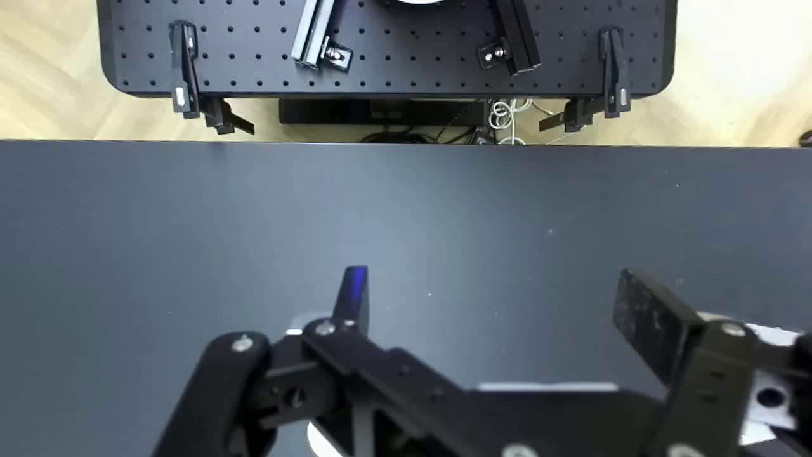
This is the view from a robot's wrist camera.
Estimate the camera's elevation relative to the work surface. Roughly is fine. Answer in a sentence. It's 0.64 m up.
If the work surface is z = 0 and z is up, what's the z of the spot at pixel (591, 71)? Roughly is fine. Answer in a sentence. Its height is 0.02 m.
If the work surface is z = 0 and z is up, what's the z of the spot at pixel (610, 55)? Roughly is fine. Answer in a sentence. It's 0.03 m up.
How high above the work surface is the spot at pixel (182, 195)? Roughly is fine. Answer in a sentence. It's 0.00 m up.
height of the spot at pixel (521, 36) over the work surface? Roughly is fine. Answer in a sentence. Its height is 0.03 m.
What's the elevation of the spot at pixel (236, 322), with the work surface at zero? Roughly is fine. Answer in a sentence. Its height is 0.00 m.
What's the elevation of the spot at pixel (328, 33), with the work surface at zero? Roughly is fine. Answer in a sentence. Its height is 0.02 m.
